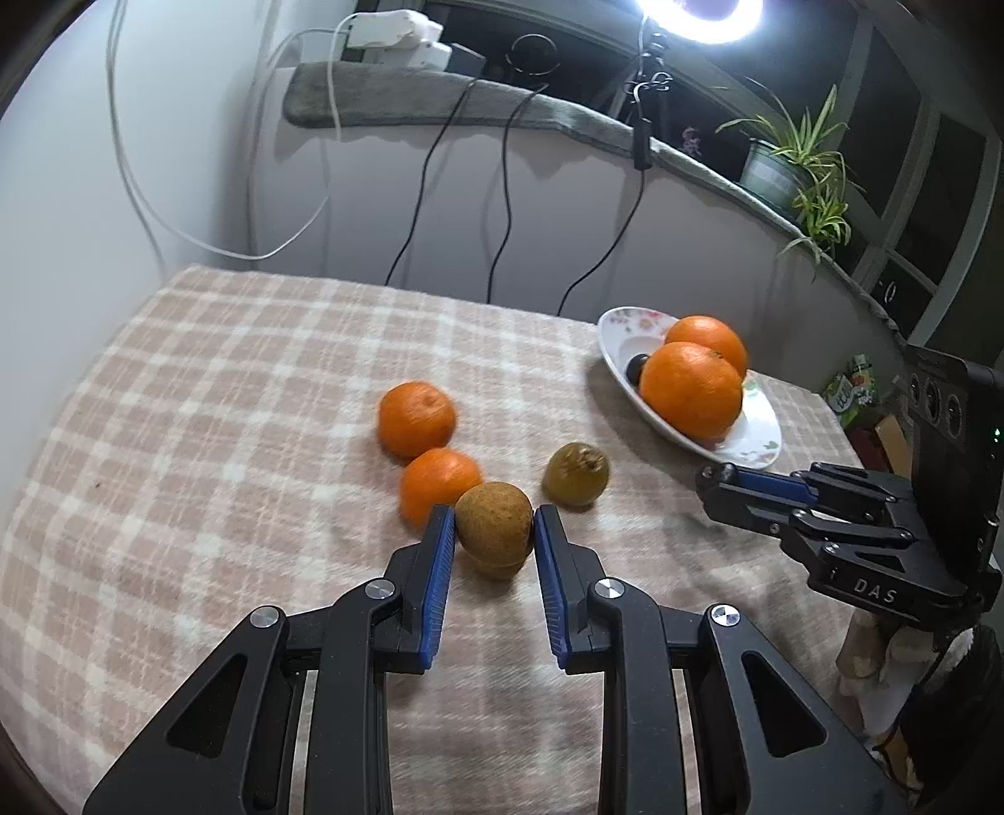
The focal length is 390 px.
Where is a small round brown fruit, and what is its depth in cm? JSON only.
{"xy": [576, 474], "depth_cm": 18.4}
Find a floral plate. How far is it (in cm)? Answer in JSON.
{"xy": [629, 332], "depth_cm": 30.6}
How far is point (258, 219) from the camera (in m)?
0.379
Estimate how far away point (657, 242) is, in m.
0.456
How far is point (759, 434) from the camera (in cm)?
26.0
